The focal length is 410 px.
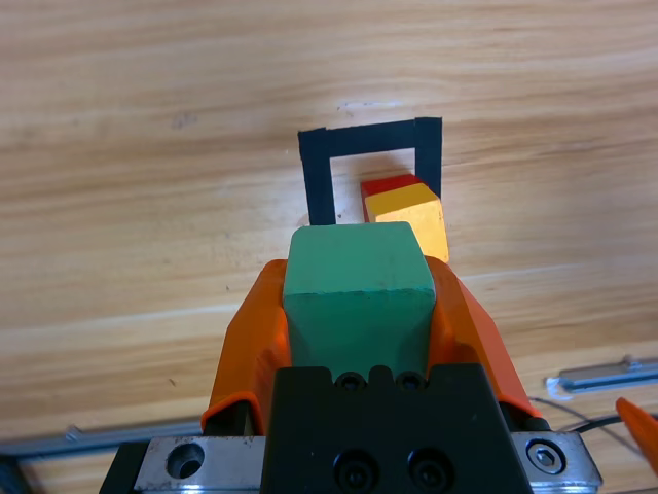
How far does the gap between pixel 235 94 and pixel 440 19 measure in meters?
0.143

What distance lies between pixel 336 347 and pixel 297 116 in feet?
0.662

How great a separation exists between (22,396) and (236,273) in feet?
0.745

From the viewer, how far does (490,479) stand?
6.0 centimetres

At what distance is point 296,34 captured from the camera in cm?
25.9

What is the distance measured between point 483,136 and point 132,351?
0.330 m

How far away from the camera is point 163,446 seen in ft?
0.253

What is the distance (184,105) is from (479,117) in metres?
0.205

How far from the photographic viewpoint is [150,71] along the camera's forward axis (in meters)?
0.261

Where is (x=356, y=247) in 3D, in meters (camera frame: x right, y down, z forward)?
(0.009, -0.001, 0.125)

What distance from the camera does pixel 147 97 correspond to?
0.876 feet

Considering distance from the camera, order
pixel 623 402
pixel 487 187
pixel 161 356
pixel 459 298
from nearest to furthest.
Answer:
pixel 459 298
pixel 623 402
pixel 487 187
pixel 161 356

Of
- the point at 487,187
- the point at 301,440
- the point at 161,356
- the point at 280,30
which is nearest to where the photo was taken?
the point at 301,440

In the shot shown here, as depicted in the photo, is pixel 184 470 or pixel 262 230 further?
pixel 262 230

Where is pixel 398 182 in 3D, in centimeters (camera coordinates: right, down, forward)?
(4.9, -4.7, 28.2)

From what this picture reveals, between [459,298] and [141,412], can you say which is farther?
[141,412]

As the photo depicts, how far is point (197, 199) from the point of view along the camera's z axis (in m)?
0.296

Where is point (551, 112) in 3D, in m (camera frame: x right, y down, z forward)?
(0.161, -0.099, 0.289)

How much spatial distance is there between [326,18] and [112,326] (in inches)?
11.23

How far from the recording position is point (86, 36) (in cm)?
25.1

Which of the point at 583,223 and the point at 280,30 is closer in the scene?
the point at 280,30

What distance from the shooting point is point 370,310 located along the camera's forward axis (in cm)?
11.2

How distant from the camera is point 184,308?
32.9 centimetres
